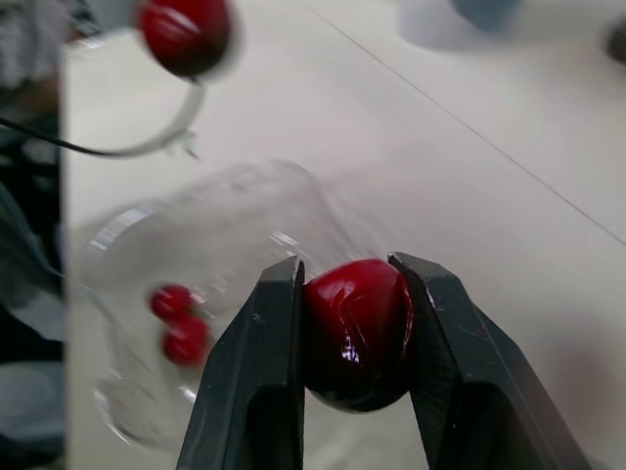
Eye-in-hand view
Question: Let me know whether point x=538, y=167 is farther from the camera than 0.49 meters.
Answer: No

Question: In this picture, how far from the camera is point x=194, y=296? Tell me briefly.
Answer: Approximately 0.286 meters.

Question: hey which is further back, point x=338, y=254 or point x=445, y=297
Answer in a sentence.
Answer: That's point x=338, y=254.

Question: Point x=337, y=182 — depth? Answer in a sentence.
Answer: The depth is 0.338 meters.

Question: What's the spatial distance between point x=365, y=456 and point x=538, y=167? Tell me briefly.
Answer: 0.276 meters

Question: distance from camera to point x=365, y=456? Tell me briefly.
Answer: Around 0.161 meters.

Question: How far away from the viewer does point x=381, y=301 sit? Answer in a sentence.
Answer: It's about 0.077 meters away.

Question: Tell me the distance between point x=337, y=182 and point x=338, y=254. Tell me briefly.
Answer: 0.081 meters

